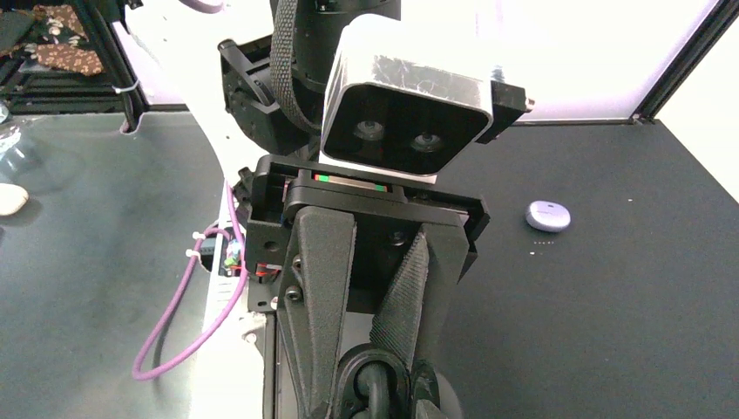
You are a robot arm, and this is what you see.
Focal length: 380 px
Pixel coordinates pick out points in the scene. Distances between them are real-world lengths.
From pixel x=18, y=202 to pixel x=234, y=348 it is 37 centimetres.
Of the two, pixel x=18, y=202 and pixel x=81, y=75, the one nearest the camera is pixel x=18, y=202.
The z-distance from the camera to pixel x=212, y=199 is 55 centimetres.
In this image, the depth of pixel x=234, y=348 is roughly 42 centimetres.
For pixel x=688, y=284 versus pixel x=105, y=394, closer to the camera is pixel x=105, y=394.
Measured point to point, pixel x=688, y=284 and pixel x=212, y=199 are 68 centimetres apart.
The camera sees pixel x=239, y=93 at a depth of 25 centimetres.
